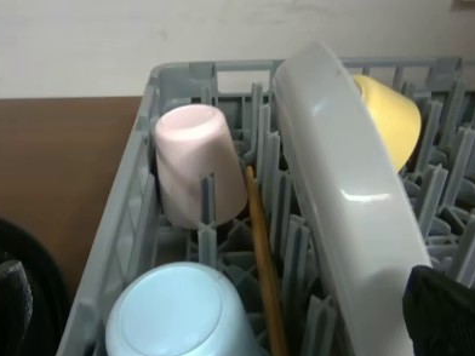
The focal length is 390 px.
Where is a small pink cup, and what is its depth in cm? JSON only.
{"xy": [195, 147], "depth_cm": 29.8}
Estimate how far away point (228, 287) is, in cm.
17.1
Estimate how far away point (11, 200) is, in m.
0.405
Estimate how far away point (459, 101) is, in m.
0.444
